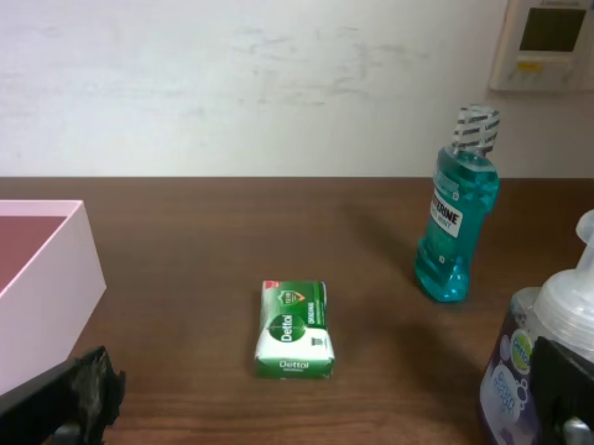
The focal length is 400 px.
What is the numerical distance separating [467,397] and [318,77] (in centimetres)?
44.0

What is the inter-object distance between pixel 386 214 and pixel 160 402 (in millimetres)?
360

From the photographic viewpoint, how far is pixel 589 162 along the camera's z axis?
0.661 meters

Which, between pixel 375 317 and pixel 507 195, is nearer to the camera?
pixel 375 317

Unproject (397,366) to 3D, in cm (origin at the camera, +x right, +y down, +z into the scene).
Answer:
(7.9, 11.2, 31.1)

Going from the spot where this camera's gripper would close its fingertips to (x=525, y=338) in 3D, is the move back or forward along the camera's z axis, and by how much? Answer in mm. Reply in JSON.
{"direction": "forward", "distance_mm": 123}

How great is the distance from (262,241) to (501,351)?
0.283 meters

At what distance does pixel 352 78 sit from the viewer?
56.6 centimetres

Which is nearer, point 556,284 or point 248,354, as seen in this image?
point 556,284

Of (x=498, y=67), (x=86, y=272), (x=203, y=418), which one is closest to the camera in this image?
(x=203, y=418)

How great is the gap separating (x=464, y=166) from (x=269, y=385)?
0.231 m

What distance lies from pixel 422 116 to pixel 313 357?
444mm

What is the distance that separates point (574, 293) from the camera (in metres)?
0.196

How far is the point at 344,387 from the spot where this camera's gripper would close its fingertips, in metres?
0.218

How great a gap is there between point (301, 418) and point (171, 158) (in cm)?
45.0

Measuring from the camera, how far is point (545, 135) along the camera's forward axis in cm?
62.9

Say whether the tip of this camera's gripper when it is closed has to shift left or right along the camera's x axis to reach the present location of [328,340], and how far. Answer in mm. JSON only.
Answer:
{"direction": "right", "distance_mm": 21}

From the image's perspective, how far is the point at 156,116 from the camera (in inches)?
22.62

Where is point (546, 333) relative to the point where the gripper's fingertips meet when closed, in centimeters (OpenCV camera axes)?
(12.7, 2.3, 10.9)

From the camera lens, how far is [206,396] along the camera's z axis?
0.283m

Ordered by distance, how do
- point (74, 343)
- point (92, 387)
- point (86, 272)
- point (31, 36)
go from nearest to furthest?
1. point (92, 387)
2. point (74, 343)
3. point (86, 272)
4. point (31, 36)

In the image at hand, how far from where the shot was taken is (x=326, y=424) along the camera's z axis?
266 mm

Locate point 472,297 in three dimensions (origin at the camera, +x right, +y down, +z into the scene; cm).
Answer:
(17.1, 7.3, 38.7)

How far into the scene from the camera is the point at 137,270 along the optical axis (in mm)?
410

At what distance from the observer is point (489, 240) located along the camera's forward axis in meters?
0.484

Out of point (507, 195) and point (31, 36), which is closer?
point (31, 36)

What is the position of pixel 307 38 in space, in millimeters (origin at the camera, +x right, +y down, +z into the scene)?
(15, -247, 537)
